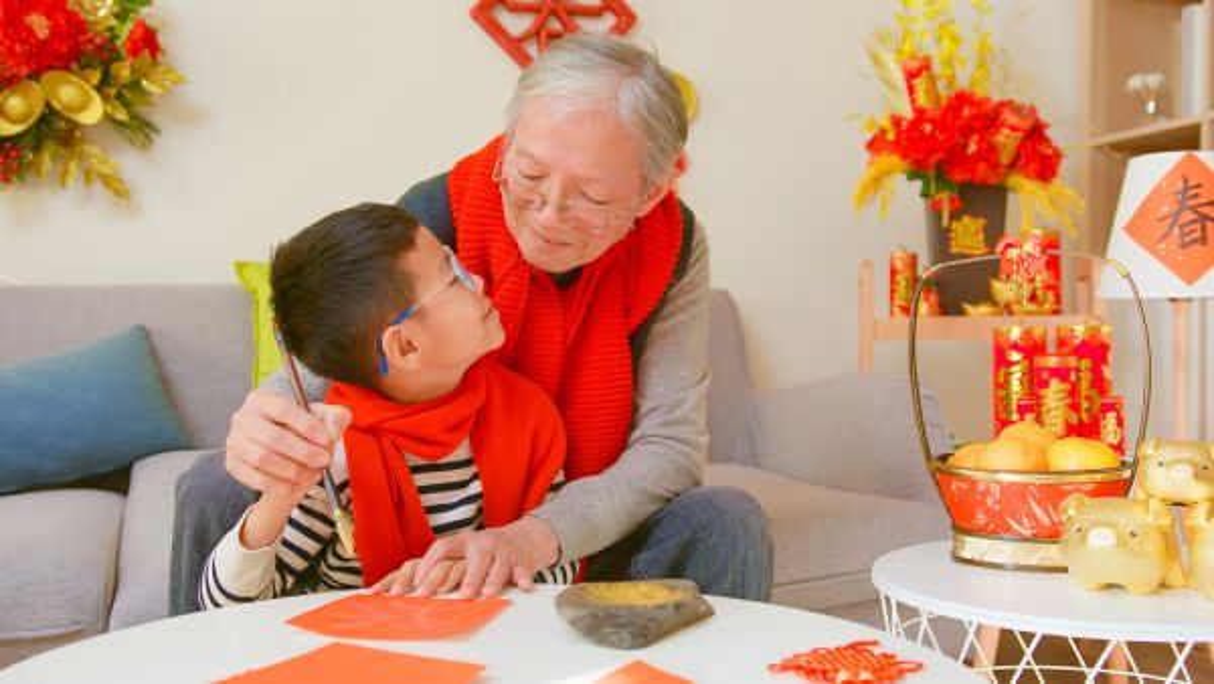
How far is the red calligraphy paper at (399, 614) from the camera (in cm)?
93.2
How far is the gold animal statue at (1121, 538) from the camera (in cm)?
109.7
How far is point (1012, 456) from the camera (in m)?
1.238
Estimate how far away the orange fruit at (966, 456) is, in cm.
131.2
